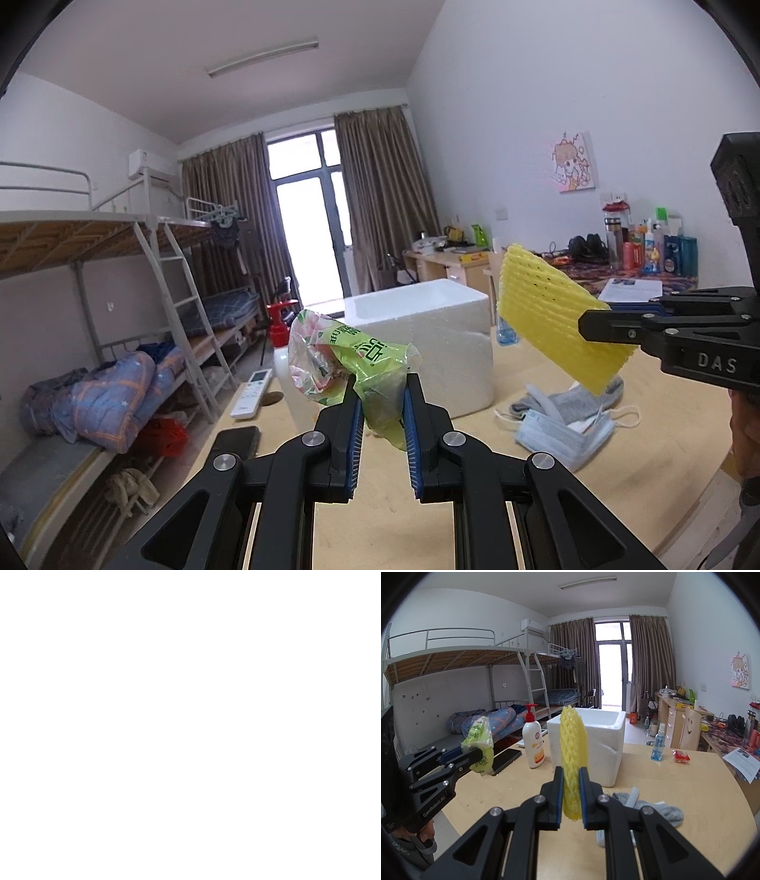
1. How much distance separates the camera from the blue spray bottle at [658, 745], in centimetres? Return JSON.
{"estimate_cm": 41.9}
2. Taking depth into account, what's the distance between the spot at [480, 767] and the phone at [506, 758], in centimetres? Return JSON.
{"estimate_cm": 34.7}
3. How far does the lotion pump bottle at [534, 743] lie from the point of view of this shot, in centimetres? Return JSON.
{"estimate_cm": 42.5}
4. Give the depth of the phone at [506, 758] relative to the camera. Measure in centimetres. Return JSON.
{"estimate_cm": 48.7}
5. The wooden table at [689, 785] or the spot at [478, 732]: which one is nearer the camera? Return JSON.
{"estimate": "spot at [478, 732]"}
6. Is the spot at [480, 767] nearer to the camera than the red packet at [681, 756], or the other way round? Return JSON.
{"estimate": "spot at [480, 767]"}
